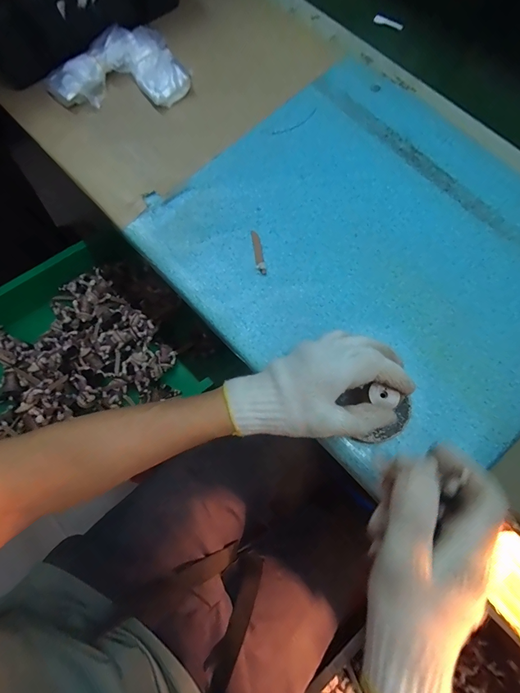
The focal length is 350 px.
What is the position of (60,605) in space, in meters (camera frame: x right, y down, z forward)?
(-0.214, 0.278, 0.371)

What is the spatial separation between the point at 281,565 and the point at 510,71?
1163 millimetres

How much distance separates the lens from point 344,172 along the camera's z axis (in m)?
0.441

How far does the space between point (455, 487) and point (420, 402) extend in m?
0.127

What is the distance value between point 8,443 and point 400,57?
1.142 metres

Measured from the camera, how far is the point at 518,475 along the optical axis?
0.952ft

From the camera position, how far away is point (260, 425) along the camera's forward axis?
1.051 feet

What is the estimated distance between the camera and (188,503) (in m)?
0.468

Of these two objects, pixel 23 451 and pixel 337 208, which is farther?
pixel 337 208

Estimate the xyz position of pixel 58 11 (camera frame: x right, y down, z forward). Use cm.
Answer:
(-26.0, -43.3, 44.6)

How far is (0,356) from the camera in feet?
2.081

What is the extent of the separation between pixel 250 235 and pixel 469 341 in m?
0.278

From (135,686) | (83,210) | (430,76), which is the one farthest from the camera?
(83,210)

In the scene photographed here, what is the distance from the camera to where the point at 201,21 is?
0.553 metres

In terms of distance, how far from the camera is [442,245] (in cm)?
41.2

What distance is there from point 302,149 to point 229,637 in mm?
608

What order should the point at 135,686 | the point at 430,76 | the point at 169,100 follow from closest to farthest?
the point at 135,686, the point at 169,100, the point at 430,76

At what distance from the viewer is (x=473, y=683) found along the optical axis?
48.2cm

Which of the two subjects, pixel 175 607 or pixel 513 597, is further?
pixel 175 607

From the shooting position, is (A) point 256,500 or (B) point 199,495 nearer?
(B) point 199,495

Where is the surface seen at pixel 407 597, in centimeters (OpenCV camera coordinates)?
(9.2, 15.7, 21.6)

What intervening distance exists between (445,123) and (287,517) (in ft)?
1.972

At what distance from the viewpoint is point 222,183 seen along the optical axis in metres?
0.439
